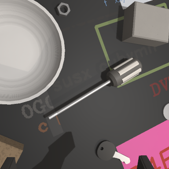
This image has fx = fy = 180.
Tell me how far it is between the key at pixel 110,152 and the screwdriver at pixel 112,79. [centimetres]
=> 8.9 cm
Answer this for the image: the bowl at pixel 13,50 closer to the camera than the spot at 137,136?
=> yes
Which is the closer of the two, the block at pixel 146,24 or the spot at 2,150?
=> the spot at 2,150
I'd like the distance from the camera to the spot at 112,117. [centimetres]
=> 22.4 cm
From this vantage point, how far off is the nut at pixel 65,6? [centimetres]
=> 20.5 cm
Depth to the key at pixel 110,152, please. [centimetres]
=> 21.8 cm
